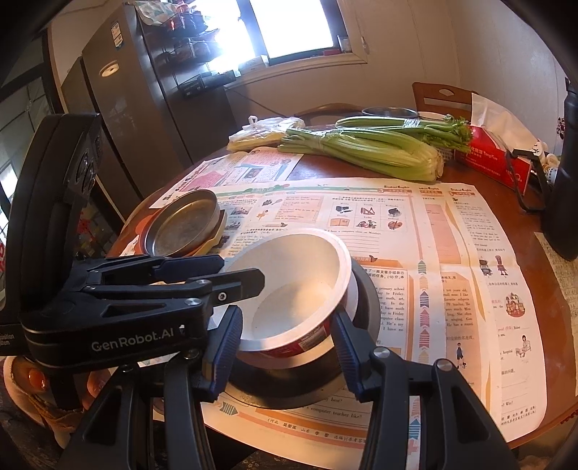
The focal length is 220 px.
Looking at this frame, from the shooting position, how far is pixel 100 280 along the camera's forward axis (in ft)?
0.32

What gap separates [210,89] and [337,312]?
1.24m

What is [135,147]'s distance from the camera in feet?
2.89

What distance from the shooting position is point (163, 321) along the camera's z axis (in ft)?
0.23

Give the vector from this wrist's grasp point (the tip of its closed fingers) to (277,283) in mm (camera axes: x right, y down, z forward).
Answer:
(-9, -11, 56)

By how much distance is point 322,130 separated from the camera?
2.056 ft

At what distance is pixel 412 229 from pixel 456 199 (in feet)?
0.40

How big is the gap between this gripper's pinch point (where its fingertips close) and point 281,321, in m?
0.04

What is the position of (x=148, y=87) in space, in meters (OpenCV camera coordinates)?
(-0.612, -0.730, 0.626)

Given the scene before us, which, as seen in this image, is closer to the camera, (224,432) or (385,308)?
(224,432)

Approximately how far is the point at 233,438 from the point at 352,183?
374 mm

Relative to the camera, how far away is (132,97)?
663 millimetres

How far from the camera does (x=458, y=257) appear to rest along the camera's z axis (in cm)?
19.4

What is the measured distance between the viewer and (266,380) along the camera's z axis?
0.13 metres

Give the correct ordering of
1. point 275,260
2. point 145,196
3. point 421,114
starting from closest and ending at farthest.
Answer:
1. point 275,260
2. point 421,114
3. point 145,196

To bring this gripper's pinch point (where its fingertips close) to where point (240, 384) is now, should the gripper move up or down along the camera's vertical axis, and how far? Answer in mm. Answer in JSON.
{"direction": "down", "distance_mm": 52}

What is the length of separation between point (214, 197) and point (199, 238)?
0.08 meters

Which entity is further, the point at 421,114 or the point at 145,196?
the point at 145,196

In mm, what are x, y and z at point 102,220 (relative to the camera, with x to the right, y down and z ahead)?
(-1563, -276, 1382)

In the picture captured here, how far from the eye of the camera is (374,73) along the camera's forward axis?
2.973 ft

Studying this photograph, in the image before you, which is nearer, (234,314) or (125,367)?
(125,367)

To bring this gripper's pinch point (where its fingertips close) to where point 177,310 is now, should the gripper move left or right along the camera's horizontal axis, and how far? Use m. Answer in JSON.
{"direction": "left", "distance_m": 0.041}

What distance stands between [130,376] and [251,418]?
4.86 inches

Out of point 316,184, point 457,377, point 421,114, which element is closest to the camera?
point 457,377

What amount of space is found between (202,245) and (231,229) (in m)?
0.07

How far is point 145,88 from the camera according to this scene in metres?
0.63

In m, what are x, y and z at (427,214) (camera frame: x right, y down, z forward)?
(0.191, -0.052, 0.253)
